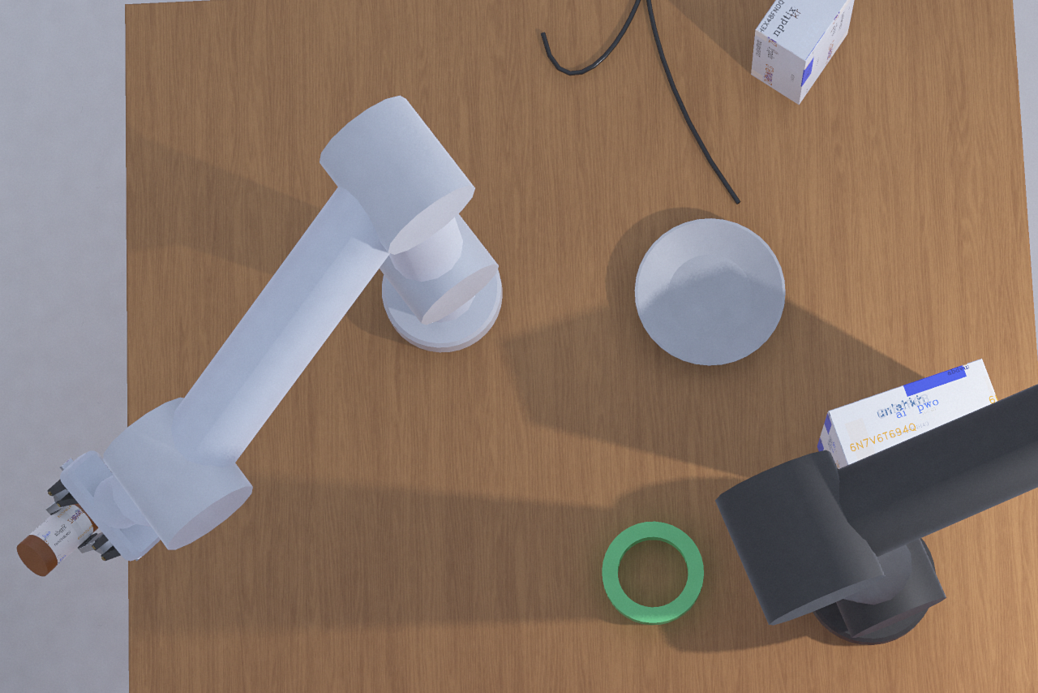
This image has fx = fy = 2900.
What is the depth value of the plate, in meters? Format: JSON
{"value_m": 3.2}

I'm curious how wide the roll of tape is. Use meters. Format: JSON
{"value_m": 0.1}

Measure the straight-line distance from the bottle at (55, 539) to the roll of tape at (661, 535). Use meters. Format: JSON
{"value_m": 0.6}

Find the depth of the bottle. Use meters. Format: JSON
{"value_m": 3.0}

